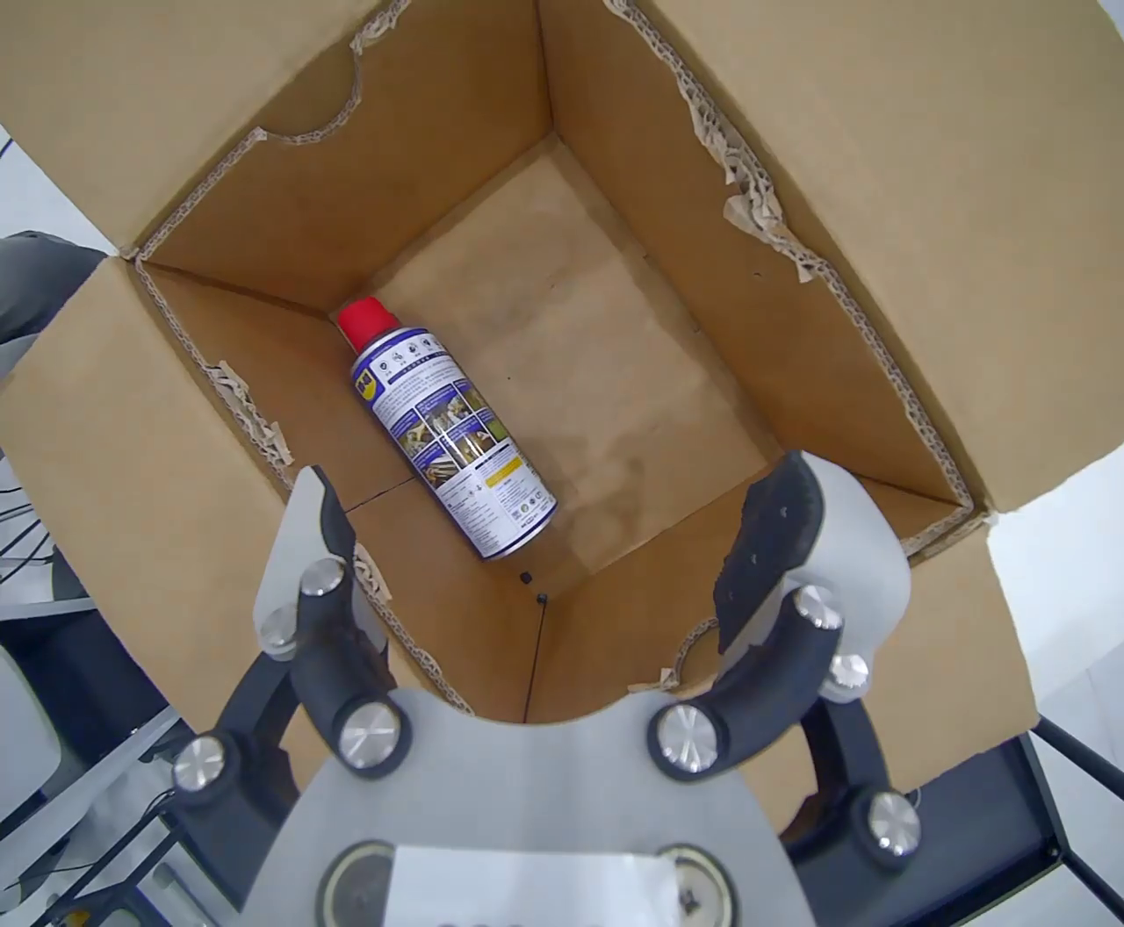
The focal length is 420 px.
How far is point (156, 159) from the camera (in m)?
0.16
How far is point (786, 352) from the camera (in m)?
0.21
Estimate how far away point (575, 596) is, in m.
0.32
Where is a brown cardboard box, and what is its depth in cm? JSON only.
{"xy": [790, 219], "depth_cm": 15.1}
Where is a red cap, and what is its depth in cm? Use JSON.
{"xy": [369, 322], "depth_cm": 27.5}
